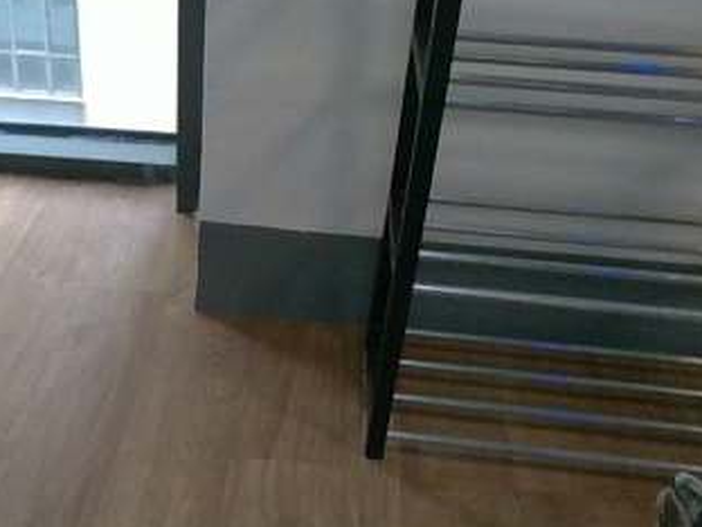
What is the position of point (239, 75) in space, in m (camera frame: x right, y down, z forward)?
(-0.107, -0.177, 0.852)

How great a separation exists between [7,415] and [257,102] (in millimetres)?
379

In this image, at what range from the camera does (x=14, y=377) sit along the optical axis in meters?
0.841

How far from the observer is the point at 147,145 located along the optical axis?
1.297 metres

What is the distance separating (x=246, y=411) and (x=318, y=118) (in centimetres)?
28.6

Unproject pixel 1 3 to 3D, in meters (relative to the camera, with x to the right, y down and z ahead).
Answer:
(-0.601, -0.450, 1.493)

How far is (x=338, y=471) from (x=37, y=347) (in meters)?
0.342

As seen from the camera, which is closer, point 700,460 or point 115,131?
point 700,460

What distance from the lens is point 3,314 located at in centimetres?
93.4

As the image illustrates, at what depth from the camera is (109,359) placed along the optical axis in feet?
2.876

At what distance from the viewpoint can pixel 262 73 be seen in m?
0.850

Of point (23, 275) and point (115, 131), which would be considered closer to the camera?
point (23, 275)

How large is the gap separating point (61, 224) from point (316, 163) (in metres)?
0.393

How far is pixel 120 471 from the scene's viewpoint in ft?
2.444

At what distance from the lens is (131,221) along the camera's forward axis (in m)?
1.125

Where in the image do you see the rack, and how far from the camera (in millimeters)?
(424, 97), 627 millimeters

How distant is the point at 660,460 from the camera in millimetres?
852
